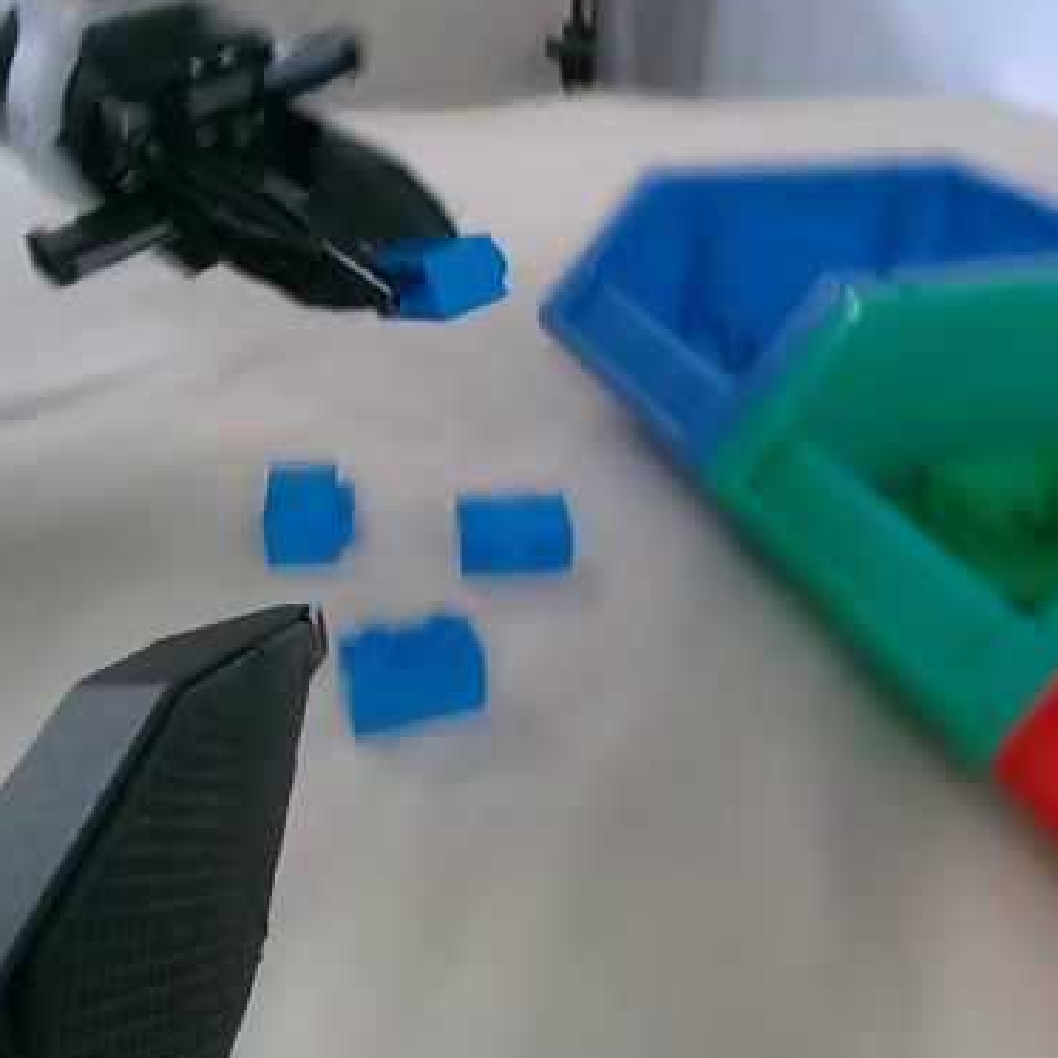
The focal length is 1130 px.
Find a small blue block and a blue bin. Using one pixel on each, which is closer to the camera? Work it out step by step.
Small blue block: pixel (424, 670), depth ≈ 25.1 cm
Blue bin: pixel (713, 273), depth ≈ 40.6 cm
Comparison: 25.1 < 40.6
Answer: small blue block
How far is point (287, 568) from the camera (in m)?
0.304
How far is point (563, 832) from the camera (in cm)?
23.5
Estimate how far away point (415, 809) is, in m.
0.237
